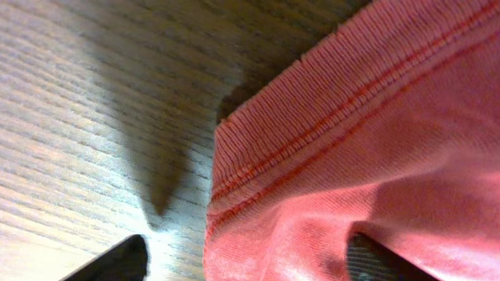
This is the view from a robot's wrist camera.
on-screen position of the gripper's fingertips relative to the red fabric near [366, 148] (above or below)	below
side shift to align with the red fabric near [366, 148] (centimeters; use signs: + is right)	3.2
